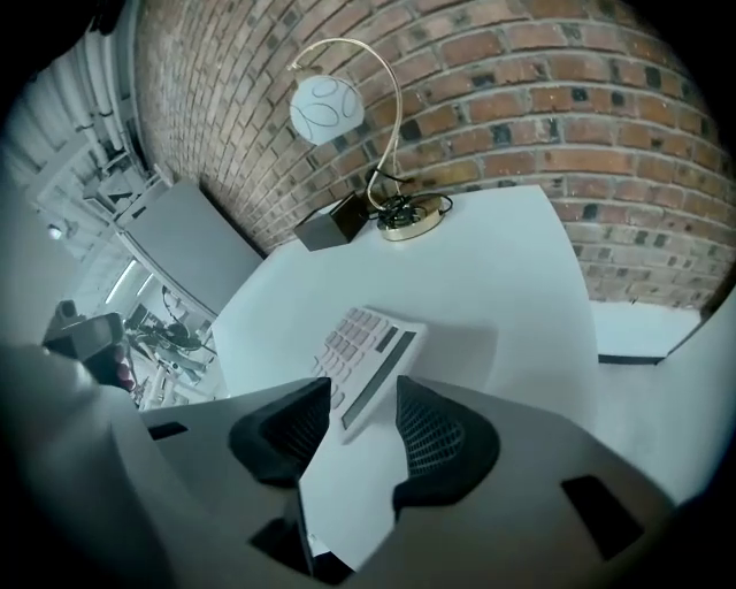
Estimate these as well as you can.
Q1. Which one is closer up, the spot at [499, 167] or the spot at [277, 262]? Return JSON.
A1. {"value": "spot at [499, 167]"}

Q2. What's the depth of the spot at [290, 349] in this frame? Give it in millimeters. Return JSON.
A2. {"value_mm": 293}

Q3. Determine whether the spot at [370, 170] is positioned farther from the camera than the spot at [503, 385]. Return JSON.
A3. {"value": true}

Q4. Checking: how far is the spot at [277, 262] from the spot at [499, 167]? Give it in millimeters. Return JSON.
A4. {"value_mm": 825}

